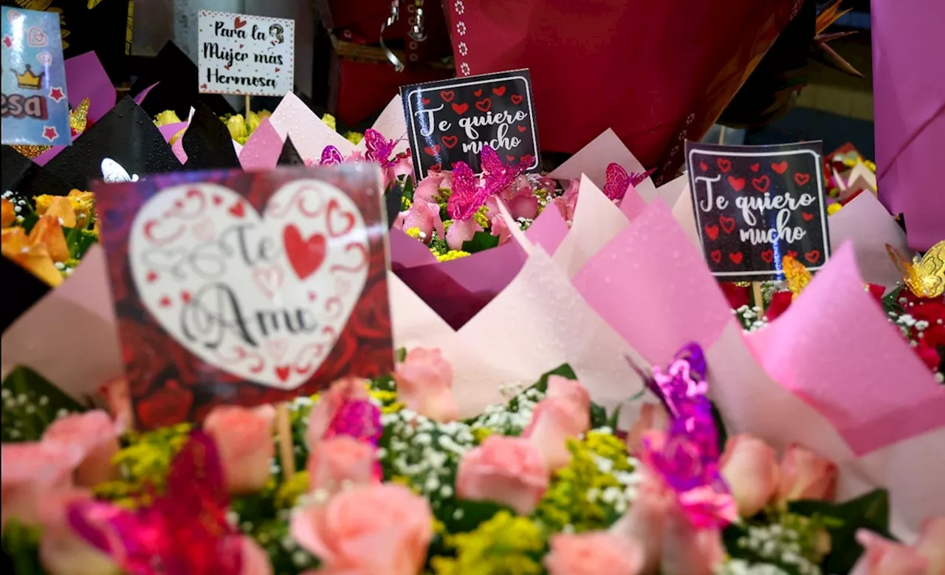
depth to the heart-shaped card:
18.5 in
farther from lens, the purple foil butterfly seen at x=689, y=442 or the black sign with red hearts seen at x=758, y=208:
the black sign with red hearts
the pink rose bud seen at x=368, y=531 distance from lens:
16.3 in
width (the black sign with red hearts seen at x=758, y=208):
3.7 in
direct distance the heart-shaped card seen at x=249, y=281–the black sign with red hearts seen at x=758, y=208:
12.7 in
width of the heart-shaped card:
3.7 in
